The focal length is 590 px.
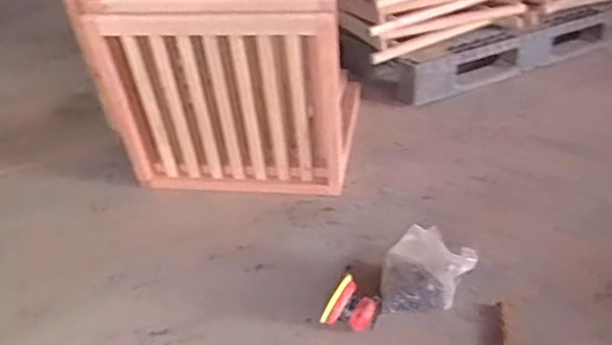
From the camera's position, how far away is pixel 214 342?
1211 mm

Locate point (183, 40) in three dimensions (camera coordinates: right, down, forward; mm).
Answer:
(-288, -311, 1392)

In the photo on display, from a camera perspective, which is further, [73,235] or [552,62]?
[552,62]

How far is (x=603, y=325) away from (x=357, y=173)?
763 millimetres

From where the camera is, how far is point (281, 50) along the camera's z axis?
137.6cm

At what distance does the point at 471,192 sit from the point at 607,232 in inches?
13.54

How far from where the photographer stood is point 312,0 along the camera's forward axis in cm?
131.6

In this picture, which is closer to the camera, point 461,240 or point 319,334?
point 319,334

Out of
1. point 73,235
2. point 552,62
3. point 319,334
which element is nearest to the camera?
point 319,334

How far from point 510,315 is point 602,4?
143.5 cm

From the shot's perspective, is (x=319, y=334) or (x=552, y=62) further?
(x=552, y=62)

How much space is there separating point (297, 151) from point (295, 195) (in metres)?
0.121

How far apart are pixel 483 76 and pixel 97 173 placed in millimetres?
1324

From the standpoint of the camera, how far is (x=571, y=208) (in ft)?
5.009

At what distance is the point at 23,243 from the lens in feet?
4.806

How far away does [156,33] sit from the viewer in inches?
54.49

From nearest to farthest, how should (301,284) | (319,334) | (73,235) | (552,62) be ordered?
1. (319,334)
2. (301,284)
3. (73,235)
4. (552,62)

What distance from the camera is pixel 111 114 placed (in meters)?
1.619

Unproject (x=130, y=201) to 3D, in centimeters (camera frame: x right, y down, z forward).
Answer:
(-48.8, 7.9, 164.7)

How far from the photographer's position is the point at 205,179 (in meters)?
1.719

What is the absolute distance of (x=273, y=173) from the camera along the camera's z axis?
1.701 meters

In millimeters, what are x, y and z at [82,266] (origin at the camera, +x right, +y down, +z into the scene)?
(-534, 224, 1412)

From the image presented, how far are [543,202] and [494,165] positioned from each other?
0.175 metres
